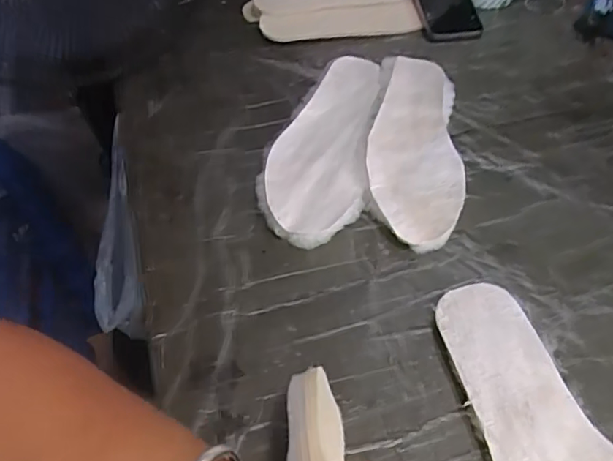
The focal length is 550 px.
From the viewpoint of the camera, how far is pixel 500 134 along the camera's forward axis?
1.956ft

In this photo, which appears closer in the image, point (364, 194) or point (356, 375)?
point (356, 375)

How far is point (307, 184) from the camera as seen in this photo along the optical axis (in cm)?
53.3

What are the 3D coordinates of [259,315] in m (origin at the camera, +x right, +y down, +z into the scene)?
(-0.039, 0.070, 0.453)

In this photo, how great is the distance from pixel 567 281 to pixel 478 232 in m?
0.09

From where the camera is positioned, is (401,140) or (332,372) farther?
(401,140)

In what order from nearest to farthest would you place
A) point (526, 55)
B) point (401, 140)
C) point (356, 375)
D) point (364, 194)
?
point (356, 375), point (364, 194), point (401, 140), point (526, 55)

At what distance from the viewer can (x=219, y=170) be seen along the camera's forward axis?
0.59 m

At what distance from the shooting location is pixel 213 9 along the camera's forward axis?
755 millimetres

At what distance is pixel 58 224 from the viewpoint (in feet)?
3.51

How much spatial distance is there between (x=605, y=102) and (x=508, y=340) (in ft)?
1.21

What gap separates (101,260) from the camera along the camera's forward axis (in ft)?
2.13

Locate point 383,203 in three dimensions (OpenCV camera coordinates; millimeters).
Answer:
(71, -25, 506)

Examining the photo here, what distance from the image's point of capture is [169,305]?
0.46 meters

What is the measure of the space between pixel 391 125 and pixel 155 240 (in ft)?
0.89

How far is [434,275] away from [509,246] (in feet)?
0.27

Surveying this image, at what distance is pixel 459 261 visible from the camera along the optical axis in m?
0.48

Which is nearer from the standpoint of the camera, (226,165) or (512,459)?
(512,459)

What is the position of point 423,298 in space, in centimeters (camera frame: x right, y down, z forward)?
(9.8, 5.7, 45.9)

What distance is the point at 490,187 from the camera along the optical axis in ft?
1.77

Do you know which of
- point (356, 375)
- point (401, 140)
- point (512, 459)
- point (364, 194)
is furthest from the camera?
point (401, 140)

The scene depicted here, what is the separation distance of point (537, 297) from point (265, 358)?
0.757 ft
